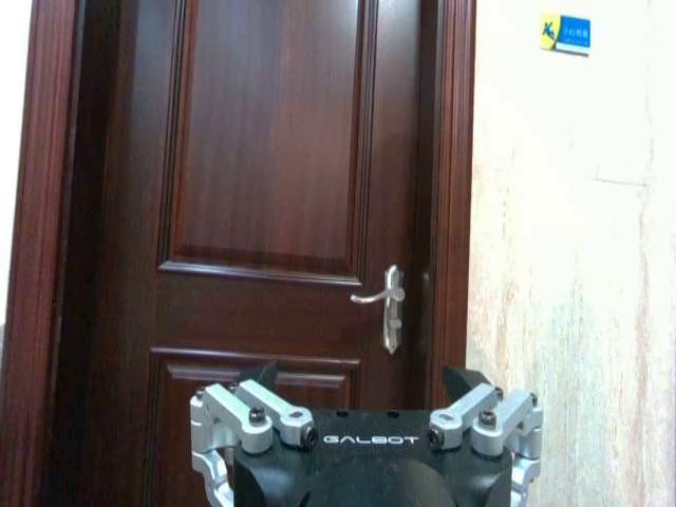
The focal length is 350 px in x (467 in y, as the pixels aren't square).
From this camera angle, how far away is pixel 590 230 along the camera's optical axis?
0.736m

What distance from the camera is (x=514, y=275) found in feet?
2.340

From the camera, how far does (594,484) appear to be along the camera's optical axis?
0.710m

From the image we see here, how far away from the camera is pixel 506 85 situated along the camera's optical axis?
0.732 m

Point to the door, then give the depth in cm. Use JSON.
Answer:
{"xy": [276, 210], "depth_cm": 75.9}

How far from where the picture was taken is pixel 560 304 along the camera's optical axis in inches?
28.37

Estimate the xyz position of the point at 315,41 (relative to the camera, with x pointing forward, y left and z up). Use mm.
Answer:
(781, 66, 371)

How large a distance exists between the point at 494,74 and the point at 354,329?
0.509 meters

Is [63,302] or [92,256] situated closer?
[63,302]

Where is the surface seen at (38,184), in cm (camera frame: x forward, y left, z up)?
(60.1, 53.9, 9.9)

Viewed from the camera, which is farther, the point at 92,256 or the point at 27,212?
the point at 92,256

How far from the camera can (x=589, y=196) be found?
740 millimetres

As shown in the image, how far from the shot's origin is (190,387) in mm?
722

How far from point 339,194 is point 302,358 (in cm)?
28.4

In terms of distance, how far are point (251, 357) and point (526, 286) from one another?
589 mm

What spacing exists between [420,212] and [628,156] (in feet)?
1.528

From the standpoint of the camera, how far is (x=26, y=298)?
0.588 meters

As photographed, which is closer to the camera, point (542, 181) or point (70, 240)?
point (70, 240)
